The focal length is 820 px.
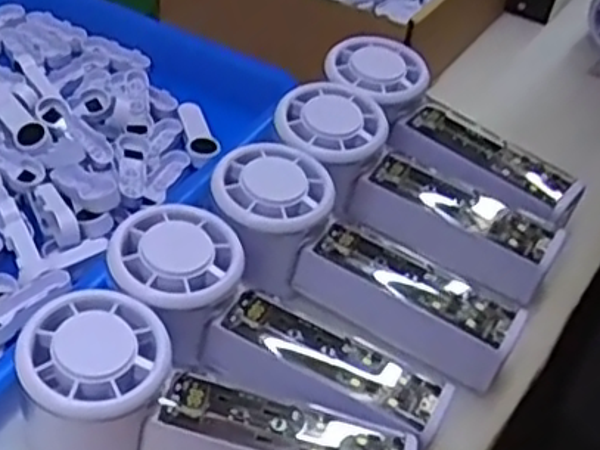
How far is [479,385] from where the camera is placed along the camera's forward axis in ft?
1.22

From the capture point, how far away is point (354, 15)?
0.51m

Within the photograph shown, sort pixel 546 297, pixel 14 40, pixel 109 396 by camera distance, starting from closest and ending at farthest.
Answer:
pixel 109 396 < pixel 546 297 < pixel 14 40

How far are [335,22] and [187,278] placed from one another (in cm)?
24.8

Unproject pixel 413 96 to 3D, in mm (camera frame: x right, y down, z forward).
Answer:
(61, -70, 458)

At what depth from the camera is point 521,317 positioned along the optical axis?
0.36 m

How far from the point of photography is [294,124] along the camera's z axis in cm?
42.0

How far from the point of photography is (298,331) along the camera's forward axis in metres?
0.35

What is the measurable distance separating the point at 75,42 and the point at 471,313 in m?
0.33

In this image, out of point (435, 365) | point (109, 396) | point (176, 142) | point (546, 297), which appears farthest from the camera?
point (176, 142)

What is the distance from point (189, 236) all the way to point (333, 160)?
9.9 centimetres

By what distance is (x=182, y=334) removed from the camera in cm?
36.0

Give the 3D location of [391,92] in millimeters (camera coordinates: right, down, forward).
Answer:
(50, -73, 459)

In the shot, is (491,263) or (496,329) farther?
(491,263)

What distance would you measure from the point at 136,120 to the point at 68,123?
44 millimetres

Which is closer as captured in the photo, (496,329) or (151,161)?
(496,329)

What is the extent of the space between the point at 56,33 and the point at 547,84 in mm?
349

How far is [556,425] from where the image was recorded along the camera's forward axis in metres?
0.59

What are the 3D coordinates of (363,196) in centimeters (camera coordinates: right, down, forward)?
(3.2, -1.5, 43.0)

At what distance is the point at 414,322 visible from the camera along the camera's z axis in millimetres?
374

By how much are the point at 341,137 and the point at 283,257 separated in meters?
0.07

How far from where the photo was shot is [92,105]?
47.3cm

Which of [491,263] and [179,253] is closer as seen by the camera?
[179,253]
